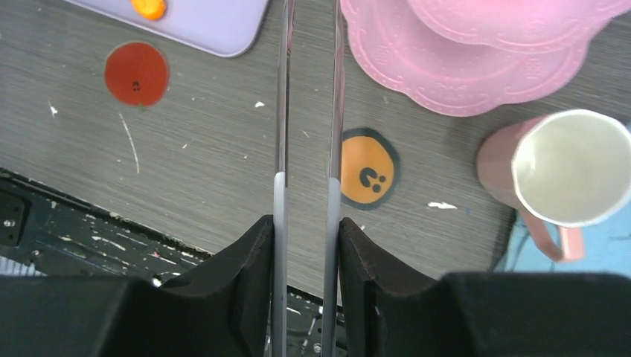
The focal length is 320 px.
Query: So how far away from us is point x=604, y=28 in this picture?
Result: The distance between the lens and point x=604, y=28 is 311 mm.
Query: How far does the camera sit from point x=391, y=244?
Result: In this image, the depth of point x=391, y=244 is roughly 362 mm.
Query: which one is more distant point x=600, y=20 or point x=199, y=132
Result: Of the pair point x=600, y=20 and point x=199, y=132, the one farther out is point x=199, y=132.
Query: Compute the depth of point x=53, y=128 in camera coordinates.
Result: The image puts point x=53, y=128 at a depth of 418 mm.
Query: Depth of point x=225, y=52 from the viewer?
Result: The distance from the camera to point x=225, y=52 is 371 mm.
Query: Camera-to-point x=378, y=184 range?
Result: The camera is separated from point x=378, y=184 by 358 mm.
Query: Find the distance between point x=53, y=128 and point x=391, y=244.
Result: The distance of point x=53, y=128 from point x=391, y=244 is about 455 mm.
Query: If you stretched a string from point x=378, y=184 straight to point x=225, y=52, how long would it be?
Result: The direct distance between point x=378, y=184 and point x=225, y=52 works out to 232 mm.
